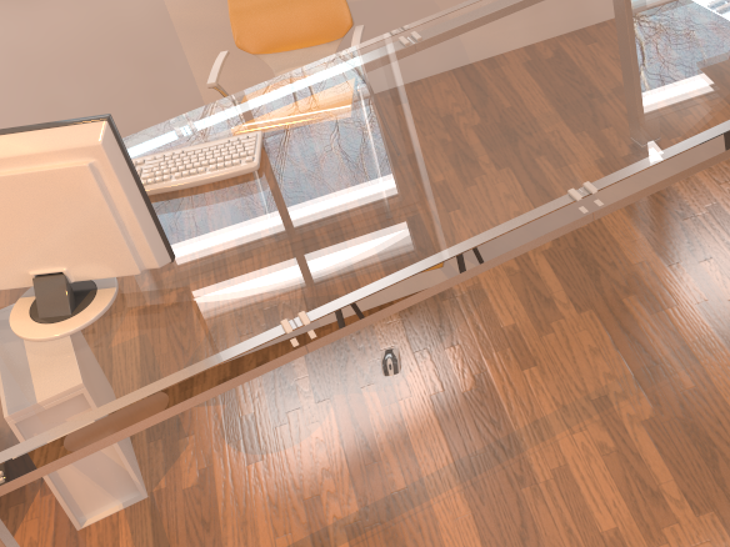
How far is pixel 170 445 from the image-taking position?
126 inches

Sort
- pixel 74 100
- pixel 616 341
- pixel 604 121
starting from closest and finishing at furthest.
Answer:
pixel 604 121 → pixel 616 341 → pixel 74 100

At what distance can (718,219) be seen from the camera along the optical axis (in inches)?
132

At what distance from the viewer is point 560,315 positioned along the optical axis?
3.21m

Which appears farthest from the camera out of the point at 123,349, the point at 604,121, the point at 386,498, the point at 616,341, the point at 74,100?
the point at 74,100

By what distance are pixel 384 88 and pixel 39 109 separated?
5.89 ft

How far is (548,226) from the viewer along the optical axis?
2369 mm

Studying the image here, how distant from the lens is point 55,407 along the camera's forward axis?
2.27 meters

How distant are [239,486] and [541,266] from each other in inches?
44.4

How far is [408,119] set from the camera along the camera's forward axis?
2805 millimetres

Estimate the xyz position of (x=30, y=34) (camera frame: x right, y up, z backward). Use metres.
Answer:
(-1.19, 0.86, -4.07)

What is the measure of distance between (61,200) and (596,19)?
4.93 ft

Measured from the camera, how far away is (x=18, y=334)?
97.6 inches

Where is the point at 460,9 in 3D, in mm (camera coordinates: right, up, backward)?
(280, 776, -3224)

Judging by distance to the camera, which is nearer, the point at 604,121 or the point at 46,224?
the point at 46,224

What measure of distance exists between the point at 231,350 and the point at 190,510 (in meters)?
0.89

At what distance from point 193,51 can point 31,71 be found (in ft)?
1.90

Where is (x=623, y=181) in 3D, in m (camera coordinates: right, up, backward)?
(0.56, 0.20, -2.38)

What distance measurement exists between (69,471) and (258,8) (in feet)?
5.33

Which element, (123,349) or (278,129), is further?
(278,129)

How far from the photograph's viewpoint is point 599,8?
3022 millimetres

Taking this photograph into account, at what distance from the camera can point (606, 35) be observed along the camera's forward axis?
9.48ft
